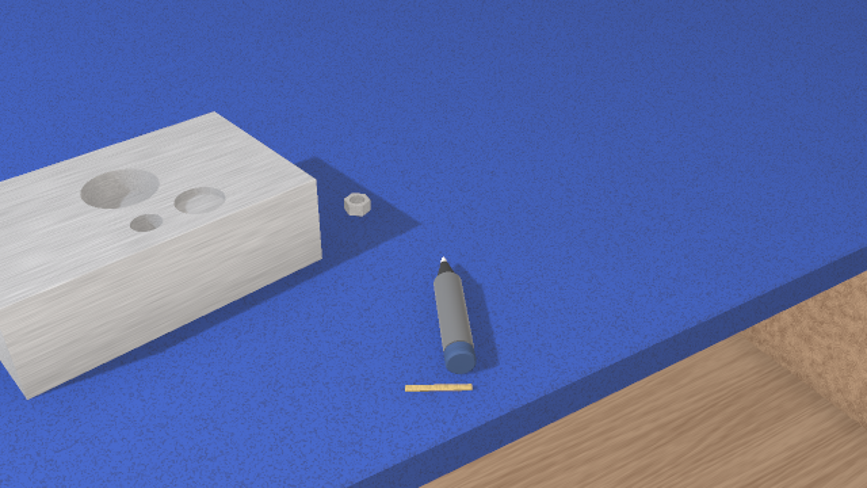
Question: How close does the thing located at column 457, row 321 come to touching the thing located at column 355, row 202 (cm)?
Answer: 8 centimetres.

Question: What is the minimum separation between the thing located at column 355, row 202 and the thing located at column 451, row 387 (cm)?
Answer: 17 centimetres.

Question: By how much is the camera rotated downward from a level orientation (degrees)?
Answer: 36°.

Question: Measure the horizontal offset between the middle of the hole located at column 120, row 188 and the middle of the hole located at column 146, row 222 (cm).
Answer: 4 centimetres.

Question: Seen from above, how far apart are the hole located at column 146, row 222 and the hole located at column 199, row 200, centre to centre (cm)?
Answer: 3 centimetres.

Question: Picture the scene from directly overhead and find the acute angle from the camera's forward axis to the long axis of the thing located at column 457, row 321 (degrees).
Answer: 6°.

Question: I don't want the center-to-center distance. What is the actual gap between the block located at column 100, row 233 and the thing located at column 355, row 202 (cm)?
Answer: 4 centimetres.

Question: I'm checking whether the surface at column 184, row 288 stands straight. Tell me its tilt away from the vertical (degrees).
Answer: 0°.

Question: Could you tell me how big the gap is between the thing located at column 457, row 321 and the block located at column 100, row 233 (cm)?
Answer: 8 centimetres.

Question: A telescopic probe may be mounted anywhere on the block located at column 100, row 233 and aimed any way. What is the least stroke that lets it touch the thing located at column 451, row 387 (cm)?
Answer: 12 centimetres.

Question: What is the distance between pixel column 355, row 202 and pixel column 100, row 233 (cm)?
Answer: 19 centimetres.

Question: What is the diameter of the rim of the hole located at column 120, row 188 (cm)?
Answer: 4 centimetres.

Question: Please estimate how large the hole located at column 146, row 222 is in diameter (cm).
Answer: 2 centimetres.

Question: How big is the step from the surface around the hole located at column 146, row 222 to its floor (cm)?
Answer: 1 centimetre.

